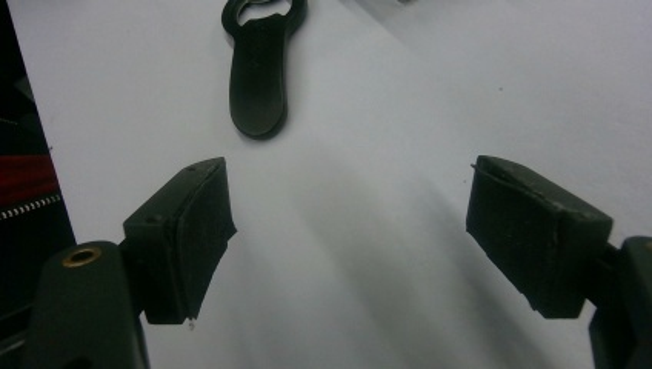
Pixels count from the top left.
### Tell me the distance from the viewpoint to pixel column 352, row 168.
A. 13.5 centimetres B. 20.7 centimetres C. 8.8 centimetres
A

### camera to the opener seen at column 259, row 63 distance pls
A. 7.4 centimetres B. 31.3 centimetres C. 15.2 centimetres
C

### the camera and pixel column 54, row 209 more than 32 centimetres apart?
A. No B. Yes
A

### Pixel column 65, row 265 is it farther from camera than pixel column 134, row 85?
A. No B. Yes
A

